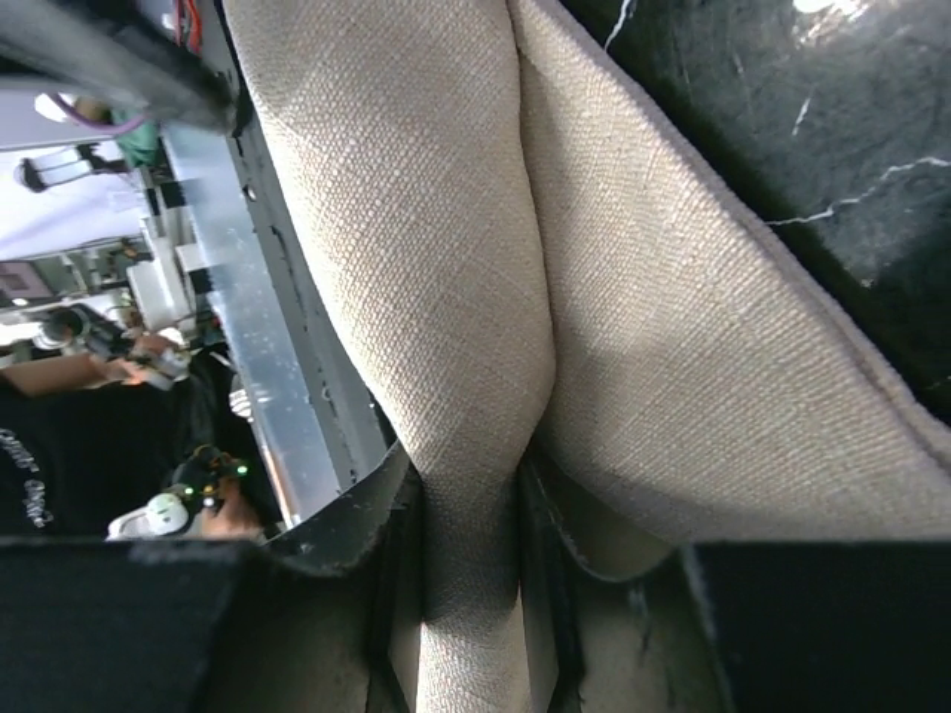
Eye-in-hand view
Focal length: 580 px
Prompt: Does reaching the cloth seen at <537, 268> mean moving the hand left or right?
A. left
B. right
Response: B

